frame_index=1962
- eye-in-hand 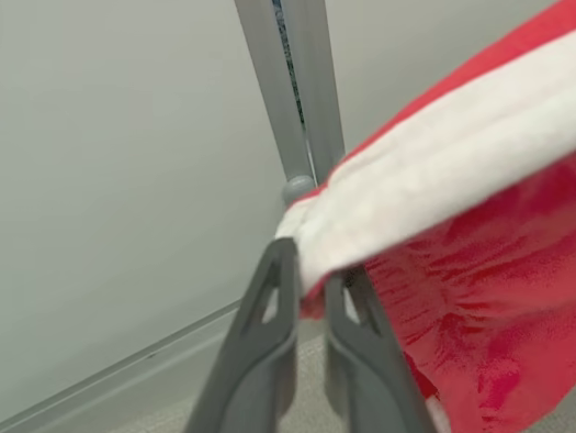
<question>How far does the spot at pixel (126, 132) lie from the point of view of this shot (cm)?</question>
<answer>44.0 centimeters</answer>
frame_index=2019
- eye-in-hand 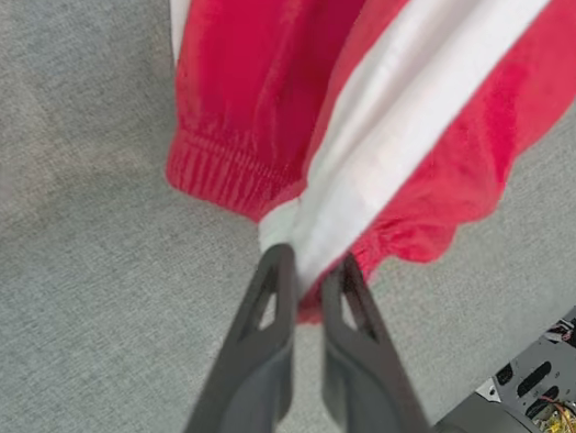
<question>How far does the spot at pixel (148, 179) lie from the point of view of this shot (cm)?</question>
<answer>19.3 centimeters</answer>
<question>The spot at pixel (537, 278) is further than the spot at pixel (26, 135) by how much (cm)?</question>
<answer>14.1 centimeters</answer>
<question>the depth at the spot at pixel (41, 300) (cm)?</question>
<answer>18.6 centimeters</answer>
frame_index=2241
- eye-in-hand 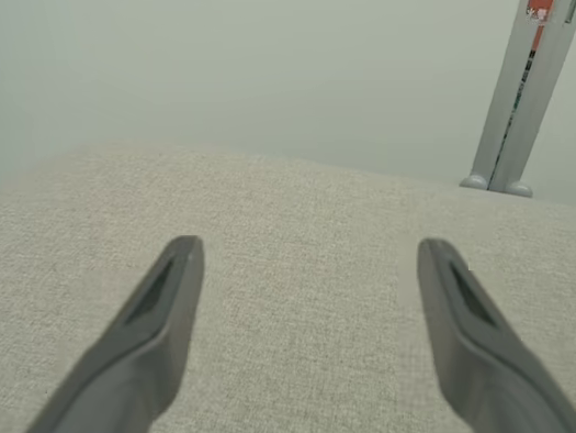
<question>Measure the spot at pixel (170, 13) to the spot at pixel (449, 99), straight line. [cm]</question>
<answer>40.6 centimeters</answer>
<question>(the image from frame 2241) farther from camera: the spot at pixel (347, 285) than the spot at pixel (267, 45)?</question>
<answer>No</answer>
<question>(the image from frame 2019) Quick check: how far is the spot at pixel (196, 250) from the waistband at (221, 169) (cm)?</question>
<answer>3.5 centimeters</answer>
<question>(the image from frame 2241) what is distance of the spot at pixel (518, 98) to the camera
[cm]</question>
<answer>73.5 centimeters</answer>
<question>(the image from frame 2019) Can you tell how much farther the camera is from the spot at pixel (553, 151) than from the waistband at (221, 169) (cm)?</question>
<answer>9.4 centimeters</answer>
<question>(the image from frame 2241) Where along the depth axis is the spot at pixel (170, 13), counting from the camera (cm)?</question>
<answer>74.9 centimeters</answer>
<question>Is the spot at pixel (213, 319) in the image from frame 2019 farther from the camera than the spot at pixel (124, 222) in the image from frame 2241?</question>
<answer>No</answer>
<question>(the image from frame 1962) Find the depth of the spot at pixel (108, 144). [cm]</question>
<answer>44.0 centimeters</answer>
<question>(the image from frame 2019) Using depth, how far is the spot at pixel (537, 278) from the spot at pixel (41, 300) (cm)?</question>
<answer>26.7 centimeters</answer>
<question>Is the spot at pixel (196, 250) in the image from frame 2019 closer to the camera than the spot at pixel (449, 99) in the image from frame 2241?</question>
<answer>Yes</answer>
